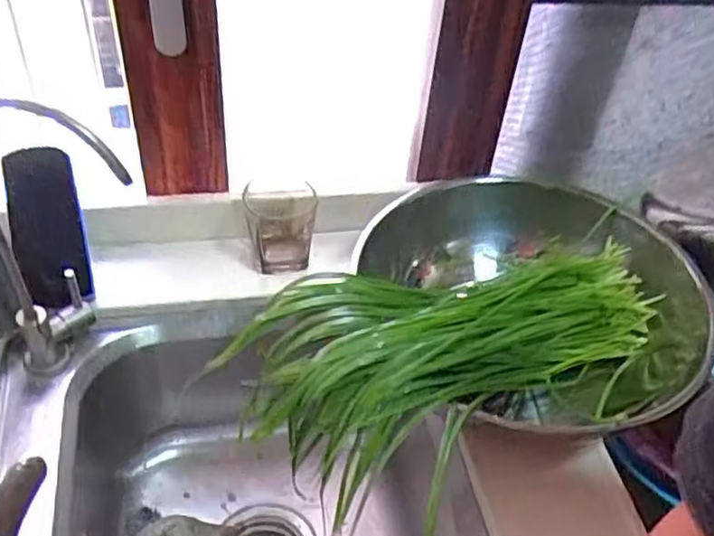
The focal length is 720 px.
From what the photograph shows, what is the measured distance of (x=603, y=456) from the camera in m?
0.597

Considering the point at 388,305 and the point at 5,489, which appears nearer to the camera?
the point at 5,489

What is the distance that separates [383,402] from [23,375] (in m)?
0.359

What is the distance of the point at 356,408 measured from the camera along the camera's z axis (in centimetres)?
51.0

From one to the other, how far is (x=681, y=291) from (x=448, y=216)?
23.0cm

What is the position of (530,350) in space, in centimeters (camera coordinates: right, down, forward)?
(14.6, 7.0, 59.6)

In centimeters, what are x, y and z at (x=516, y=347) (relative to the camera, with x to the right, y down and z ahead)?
(13.2, 6.7, 58.6)

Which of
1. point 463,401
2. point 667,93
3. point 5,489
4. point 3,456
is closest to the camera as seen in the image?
point 5,489

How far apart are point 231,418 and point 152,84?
37.2 cm

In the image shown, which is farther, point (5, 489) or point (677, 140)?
point (677, 140)

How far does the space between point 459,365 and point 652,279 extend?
241 mm

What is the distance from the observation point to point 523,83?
75.4 centimetres

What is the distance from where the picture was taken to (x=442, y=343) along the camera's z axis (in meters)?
0.547

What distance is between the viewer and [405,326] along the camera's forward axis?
0.556m

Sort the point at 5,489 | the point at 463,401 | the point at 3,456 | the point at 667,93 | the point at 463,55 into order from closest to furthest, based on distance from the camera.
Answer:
the point at 5,489 → the point at 463,401 → the point at 3,456 → the point at 463,55 → the point at 667,93

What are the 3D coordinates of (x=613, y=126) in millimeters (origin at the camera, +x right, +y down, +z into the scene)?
(290, -156, 836)

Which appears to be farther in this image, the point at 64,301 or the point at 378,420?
the point at 64,301

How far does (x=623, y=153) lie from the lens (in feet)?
2.818

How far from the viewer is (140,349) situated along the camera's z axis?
27.81 inches

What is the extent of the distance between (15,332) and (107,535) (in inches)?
9.06

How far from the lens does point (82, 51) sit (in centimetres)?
170.0

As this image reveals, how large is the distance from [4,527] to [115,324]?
0.269 meters

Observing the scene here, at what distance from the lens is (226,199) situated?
0.767m
